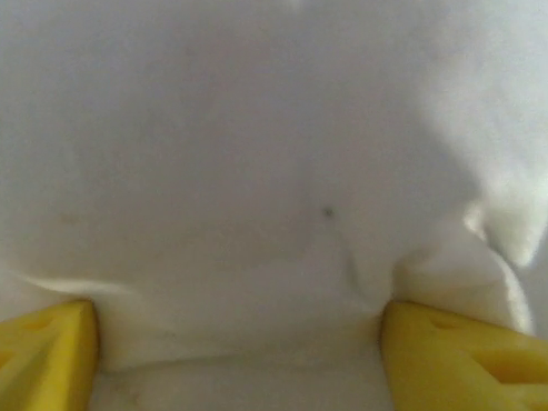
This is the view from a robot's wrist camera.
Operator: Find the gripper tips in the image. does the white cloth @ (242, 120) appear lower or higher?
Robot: higher
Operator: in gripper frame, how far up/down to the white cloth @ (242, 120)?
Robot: 1.6 in up
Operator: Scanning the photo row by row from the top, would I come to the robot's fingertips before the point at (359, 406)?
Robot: yes
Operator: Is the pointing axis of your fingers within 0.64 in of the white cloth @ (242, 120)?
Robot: no
